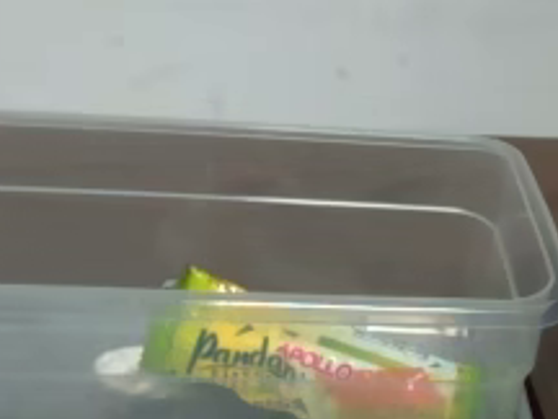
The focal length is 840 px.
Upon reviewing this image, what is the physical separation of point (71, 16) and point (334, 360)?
401mm

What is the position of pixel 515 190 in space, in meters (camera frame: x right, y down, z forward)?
(0.091, -0.008, 0.316)

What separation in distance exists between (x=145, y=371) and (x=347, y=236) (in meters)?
0.136

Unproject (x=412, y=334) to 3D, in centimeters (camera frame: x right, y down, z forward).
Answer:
(4.0, 3.8, 24.8)

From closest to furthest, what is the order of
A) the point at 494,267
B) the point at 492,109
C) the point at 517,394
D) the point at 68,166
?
the point at 517,394, the point at 494,267, the point at 68,166, the point at 492,109

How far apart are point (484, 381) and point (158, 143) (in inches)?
6.85

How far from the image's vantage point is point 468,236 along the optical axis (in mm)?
358

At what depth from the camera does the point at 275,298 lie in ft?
0.806

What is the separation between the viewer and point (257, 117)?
23.99 inches

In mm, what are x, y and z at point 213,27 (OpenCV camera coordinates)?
(-40, -120, 583)

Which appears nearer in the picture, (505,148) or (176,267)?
(505,148)

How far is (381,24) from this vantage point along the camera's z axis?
0.574 meters

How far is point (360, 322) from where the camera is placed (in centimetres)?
24.6

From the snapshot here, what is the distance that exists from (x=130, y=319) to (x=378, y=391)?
7.9 centimetres

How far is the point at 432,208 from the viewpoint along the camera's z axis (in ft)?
1.181

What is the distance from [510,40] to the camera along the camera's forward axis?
57.1 centimetres

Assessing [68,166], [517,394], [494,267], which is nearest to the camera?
[517,394]

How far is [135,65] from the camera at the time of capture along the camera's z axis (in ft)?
1.966

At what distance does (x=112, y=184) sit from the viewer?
14.69 inches

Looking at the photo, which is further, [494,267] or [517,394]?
[494,267]

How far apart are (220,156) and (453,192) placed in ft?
0.324

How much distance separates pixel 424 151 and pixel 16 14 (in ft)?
1.135

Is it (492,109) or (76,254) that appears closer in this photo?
(76,254)
